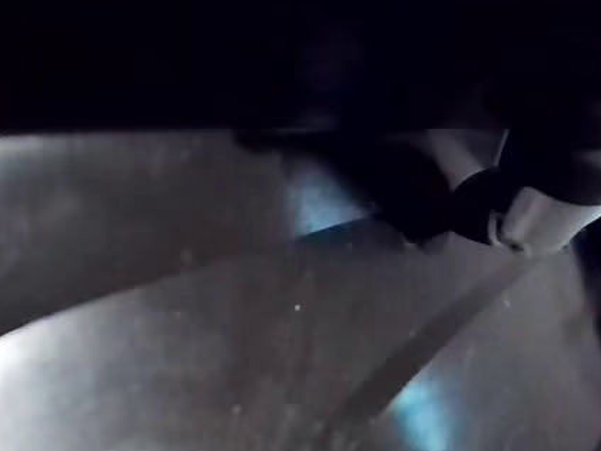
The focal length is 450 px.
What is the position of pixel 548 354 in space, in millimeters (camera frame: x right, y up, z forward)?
(93, -48, 158)

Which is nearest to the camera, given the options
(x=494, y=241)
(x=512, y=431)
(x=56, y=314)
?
(x=56, y=314)

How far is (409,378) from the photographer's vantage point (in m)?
0.102

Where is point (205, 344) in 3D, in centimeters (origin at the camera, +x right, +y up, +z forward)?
(-1.4, -1.7, 6.5)

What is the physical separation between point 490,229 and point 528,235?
0.016 meters

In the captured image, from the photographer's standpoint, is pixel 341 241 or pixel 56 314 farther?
pixel 341 241

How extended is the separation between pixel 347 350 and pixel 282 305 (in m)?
0.020

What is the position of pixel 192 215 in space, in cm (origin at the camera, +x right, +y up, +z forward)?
(-1.5, 0.1, 6.6)

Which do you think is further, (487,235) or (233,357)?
(487,235)

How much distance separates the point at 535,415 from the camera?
146mm

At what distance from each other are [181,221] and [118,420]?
0.028m

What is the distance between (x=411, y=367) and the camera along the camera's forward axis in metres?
0.103

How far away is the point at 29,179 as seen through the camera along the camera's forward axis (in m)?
0.053

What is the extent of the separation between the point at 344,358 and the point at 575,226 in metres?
0.048

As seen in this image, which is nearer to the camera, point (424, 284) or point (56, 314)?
point (56, 314)

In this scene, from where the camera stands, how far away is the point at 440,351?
11.3cm

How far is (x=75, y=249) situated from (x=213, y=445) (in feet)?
0.111

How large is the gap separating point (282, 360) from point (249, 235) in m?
0.021

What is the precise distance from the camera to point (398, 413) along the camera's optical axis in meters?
0.097

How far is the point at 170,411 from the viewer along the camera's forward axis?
6.2cm

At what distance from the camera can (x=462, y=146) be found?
128 millimetres

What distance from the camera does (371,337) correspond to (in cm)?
9.3

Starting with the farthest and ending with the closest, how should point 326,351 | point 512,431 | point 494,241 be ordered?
point 512,431, point 494,241, point 326,351
